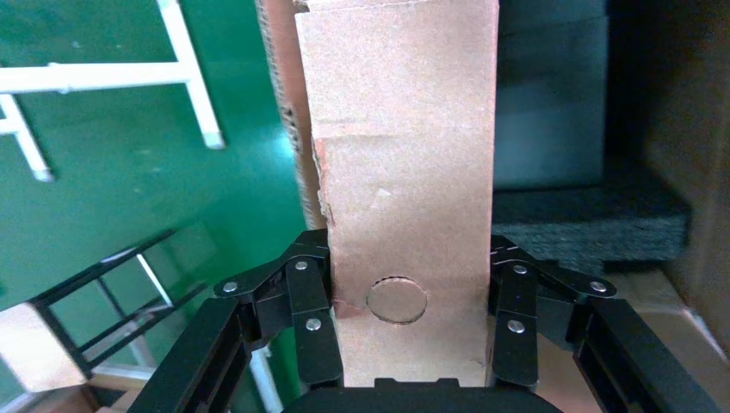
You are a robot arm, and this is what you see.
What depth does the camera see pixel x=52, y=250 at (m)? 1.967 metres
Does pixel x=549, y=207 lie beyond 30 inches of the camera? no
